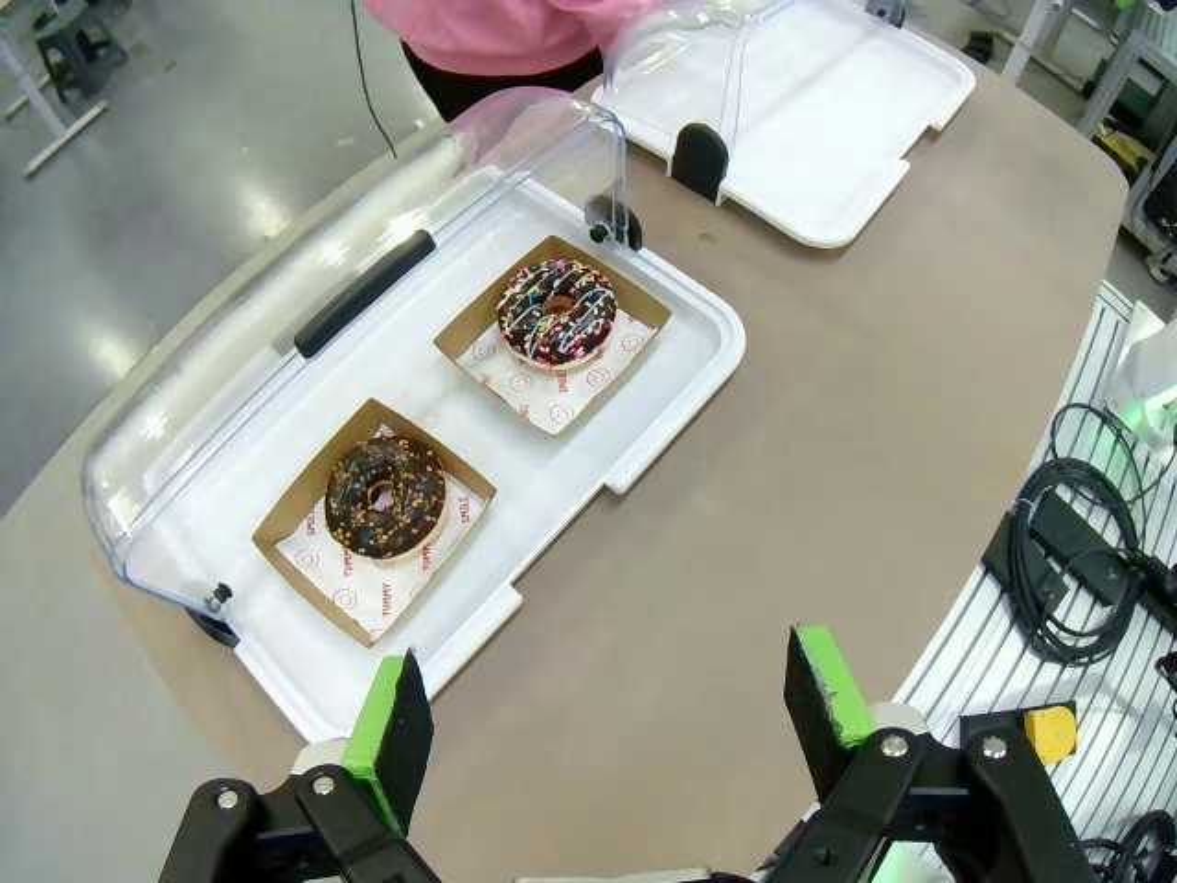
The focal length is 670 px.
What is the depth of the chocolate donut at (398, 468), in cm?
48.6
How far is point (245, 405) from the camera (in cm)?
35.0
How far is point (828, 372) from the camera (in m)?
0.531
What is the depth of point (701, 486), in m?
0.496
